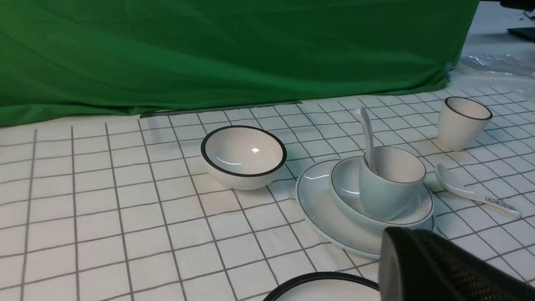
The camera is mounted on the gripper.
For the bowl at <242, 151>, the width is 10.8 centimeters.
